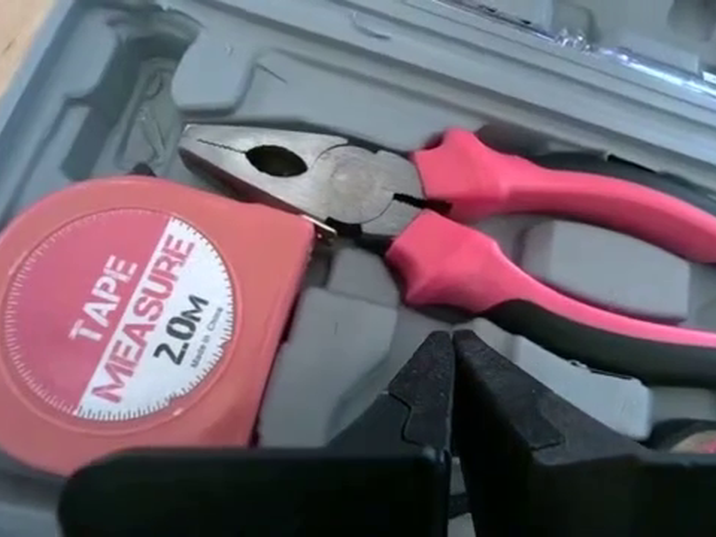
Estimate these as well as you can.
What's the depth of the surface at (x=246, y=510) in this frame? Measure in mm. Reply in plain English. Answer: The distance from the camera to the surface at (x=246, y=510) is 37 mm.
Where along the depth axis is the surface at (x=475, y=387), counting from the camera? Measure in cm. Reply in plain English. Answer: In camera coordinates, the surface at (x=475, y=387) has a depth of 8 cm.
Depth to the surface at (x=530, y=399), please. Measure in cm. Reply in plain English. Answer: Along the camera's viewing axis, the surface at (x=530, y=399) is 7 cm out.
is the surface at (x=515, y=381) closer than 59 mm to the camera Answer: no
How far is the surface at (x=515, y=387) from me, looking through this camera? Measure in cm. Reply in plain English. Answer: The surface at (x=515, y=387) lies at roughly 7 cm from the camera.
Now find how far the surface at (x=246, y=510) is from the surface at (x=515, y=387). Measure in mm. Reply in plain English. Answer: Taking depth into account, the surface at (x=515, y=387) and the surface at (x=246, y=510) are 50 mm apart.
